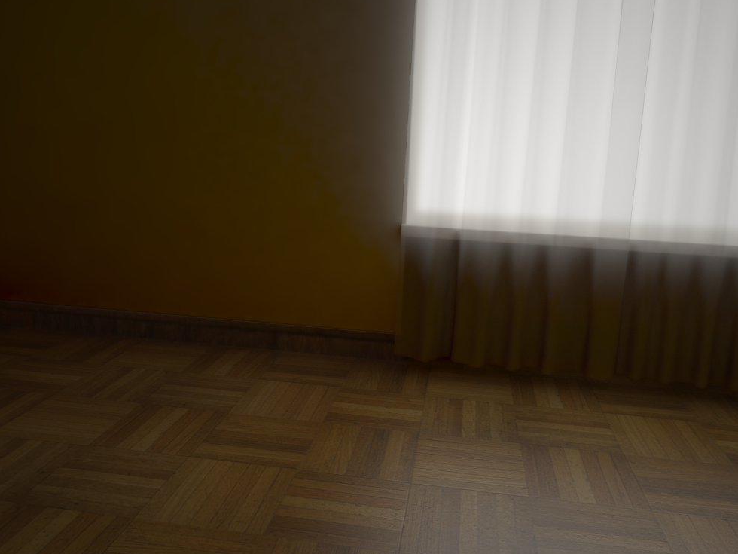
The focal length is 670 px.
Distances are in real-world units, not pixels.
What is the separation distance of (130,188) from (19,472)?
1139mm

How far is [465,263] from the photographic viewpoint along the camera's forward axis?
2.15m

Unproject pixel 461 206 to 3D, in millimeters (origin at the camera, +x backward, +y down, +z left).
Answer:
(-2156, -231, -301)

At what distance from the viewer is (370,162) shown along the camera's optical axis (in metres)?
2.22

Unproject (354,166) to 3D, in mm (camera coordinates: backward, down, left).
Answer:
(-2231, -372, 50)

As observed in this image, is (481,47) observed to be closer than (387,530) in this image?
No

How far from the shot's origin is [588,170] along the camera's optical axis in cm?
205

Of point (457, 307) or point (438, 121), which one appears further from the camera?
point (457, 307)

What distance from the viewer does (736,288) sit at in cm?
206

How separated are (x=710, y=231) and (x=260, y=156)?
147 centimetres

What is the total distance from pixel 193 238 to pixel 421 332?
0.88 m

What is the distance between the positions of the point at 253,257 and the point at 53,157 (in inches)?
32.3

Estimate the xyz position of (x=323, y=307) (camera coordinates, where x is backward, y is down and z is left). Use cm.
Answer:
(-234, 10, 16)

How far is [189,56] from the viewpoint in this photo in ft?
7.34

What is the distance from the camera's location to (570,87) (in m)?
1.97

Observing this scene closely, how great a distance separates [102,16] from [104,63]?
0.16 meters

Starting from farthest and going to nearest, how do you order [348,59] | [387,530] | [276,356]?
[276,356] → [348,59] → [387,530]

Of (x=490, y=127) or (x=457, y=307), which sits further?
(x=457, y=307)

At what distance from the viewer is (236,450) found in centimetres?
165

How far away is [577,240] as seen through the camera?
6.87 ft

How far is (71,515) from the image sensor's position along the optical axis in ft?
4.46

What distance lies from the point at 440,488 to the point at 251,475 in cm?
42

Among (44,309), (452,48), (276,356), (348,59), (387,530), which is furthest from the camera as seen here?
(44,309)
